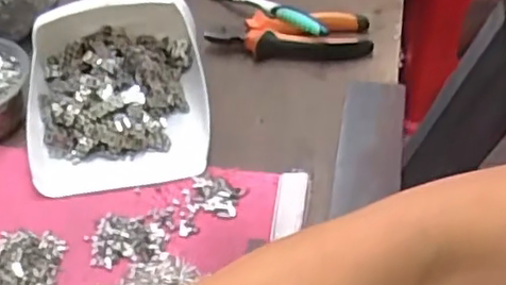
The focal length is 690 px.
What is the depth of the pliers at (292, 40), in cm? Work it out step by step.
Edge pixels: (206, 39), (369, 39)
Actual size parallel to the image plane ≈ 15.7 cm
Size in pixels = 369 - 206 = 163 px
Depth = focal length · actual size / size in pixels = 690 · 15.7 / 163 = 66.5 cm
